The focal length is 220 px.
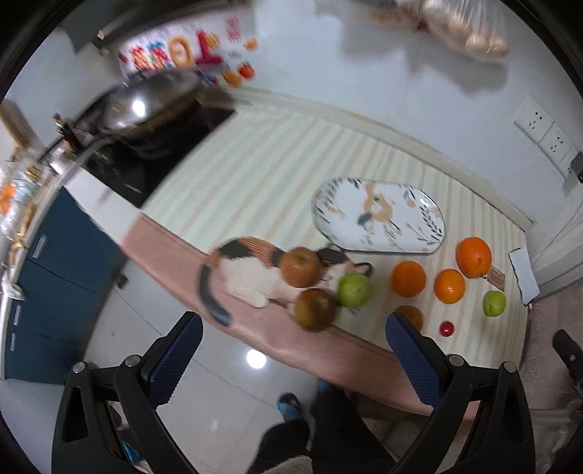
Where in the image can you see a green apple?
[354, 288]

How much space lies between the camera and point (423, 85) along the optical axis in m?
0.328

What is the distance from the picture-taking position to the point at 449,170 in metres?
0.464

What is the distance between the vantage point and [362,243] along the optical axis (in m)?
0.379

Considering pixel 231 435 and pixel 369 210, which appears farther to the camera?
pixel 231 435

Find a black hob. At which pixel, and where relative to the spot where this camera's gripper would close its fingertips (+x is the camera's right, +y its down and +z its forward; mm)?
[160,153], offset (-359, -289, 358)

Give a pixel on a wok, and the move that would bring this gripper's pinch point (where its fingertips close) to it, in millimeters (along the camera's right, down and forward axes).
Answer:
(145, 106), offset (-335, -356, 218)

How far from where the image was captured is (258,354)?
102.3 cm

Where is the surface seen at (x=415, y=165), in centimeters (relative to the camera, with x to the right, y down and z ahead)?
(30.4, -20.3, 46.9)

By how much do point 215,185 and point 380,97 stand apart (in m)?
0.441

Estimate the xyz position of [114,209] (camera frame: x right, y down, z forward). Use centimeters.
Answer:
(-45.4, -9.8, 43.0)

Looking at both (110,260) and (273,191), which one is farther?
(110,260)

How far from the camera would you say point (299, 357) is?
12.60 inches

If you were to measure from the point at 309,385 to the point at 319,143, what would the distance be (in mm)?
1048

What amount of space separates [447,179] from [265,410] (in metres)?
1.222

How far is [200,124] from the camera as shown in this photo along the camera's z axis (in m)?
0.527

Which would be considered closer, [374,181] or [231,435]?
[374,181]

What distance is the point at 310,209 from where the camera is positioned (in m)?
0.418

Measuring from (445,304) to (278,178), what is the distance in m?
0.421

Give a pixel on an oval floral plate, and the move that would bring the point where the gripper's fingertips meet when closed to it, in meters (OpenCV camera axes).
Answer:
(379, 215), offset (0.167, -0.096, 0.276)

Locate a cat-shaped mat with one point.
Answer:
(247, 274)

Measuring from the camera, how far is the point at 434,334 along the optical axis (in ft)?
1.063
